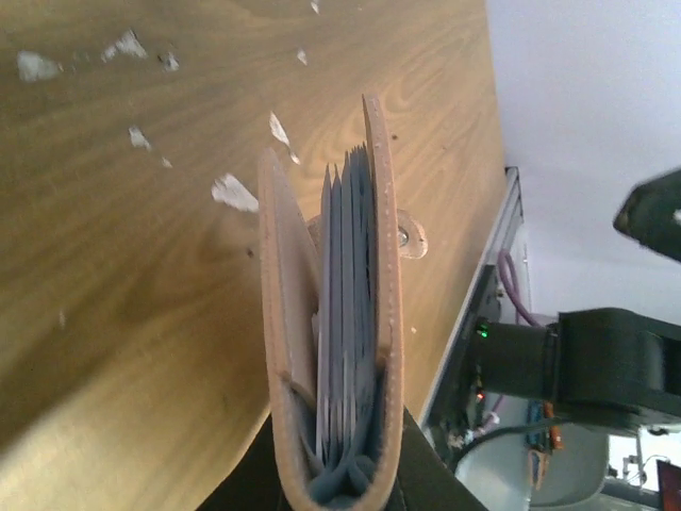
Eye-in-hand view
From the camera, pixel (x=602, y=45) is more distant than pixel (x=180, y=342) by 31.8 cm.
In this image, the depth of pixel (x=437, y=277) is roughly 31.6 cm.
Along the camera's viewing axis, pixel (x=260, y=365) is 15.3 cm out.
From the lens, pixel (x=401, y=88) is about 25.3 cm away.
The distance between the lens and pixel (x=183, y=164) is 12.3 cm.
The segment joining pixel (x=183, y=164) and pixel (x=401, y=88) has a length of 17.2 cm.
